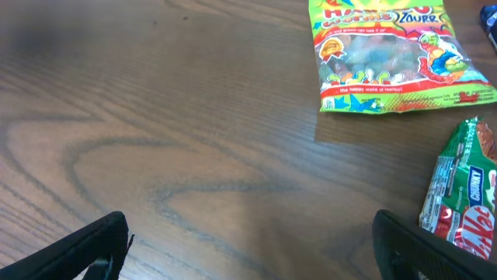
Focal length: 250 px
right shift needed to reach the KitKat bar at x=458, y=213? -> Yes.
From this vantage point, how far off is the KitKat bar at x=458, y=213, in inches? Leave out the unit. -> 6.1
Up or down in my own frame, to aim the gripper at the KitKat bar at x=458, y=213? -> down
